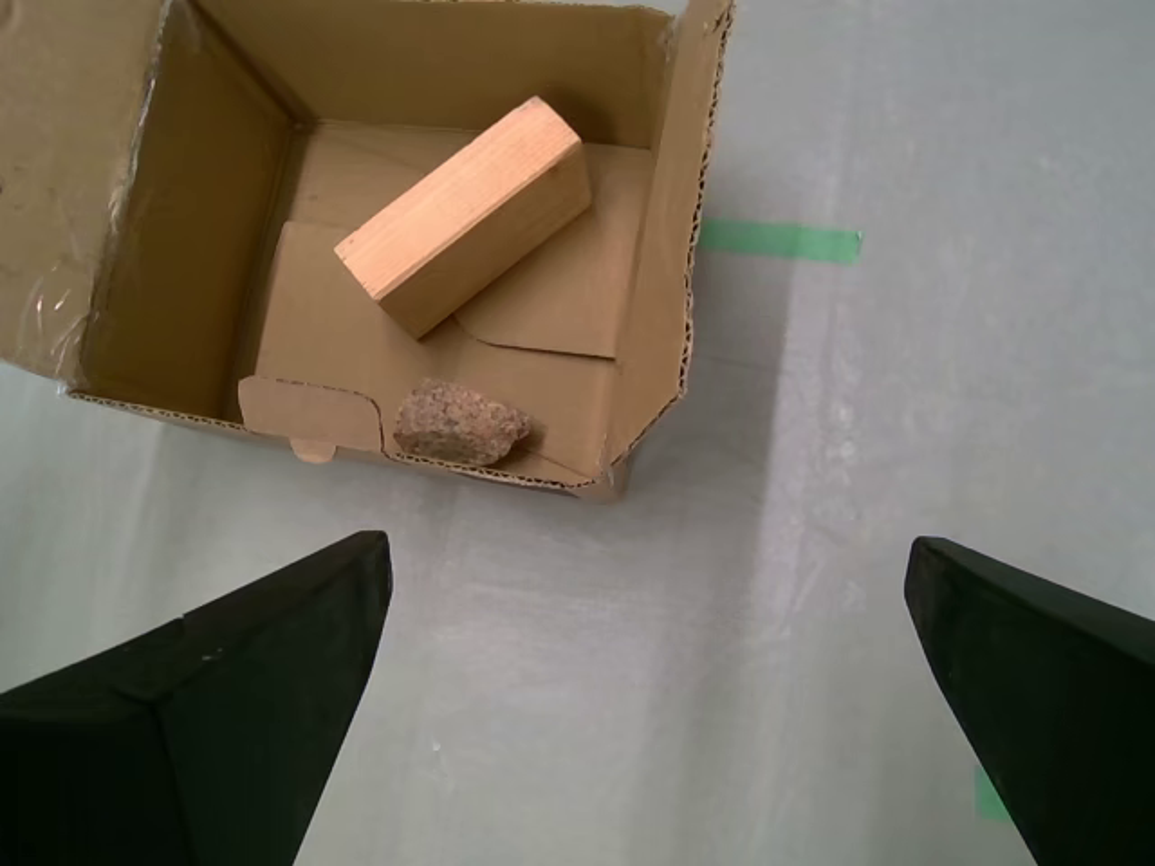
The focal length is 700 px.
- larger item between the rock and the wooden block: wooden block
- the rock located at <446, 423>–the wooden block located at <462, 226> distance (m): 0.096
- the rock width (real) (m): 0.038
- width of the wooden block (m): 0.064
